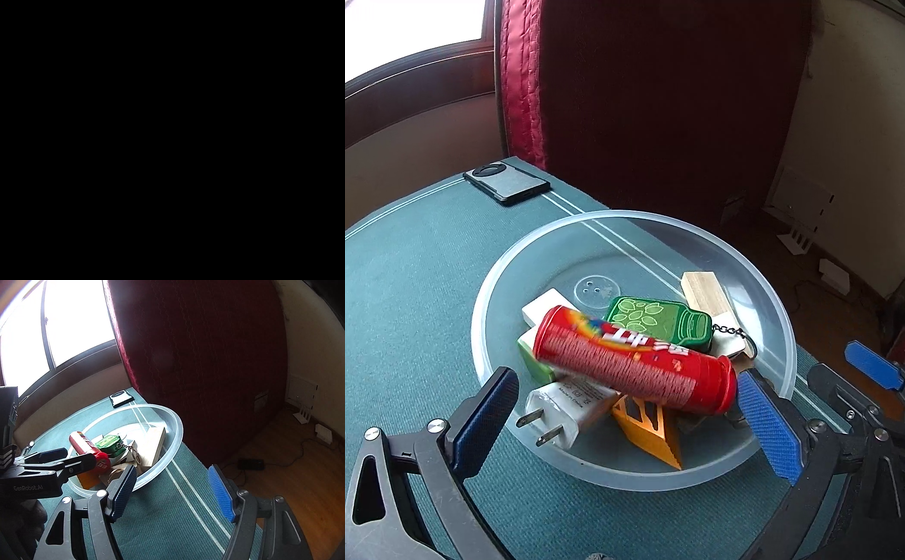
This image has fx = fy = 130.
more distant of the bowl at column 174, row 441 / the point at column 226, row 481 - the bowl at column 174, row 441
3D dist the can at column 86, row 446 to the red mattress at column 205, row 355 - 59.2 cm
extra depth of the red mattress at column 205, row 355 over the point at column 169, row 502 - 38.7 cm
farther from camera (the point at column 152, row 400 vs the point at column 217, row 518) - the point at column 152, row 400
nearer item, the can at column 86, row 446 vs the point at column 200, row 505 - the point at column 200, row 505
distance camera to the point at column 174, row 391 - 55.1 cm
the point at column 94, row 431 depth value - 26.8 cm
dist the point at column 94, row 431 to the bowl at column 174, row 441 - 20.6 cm
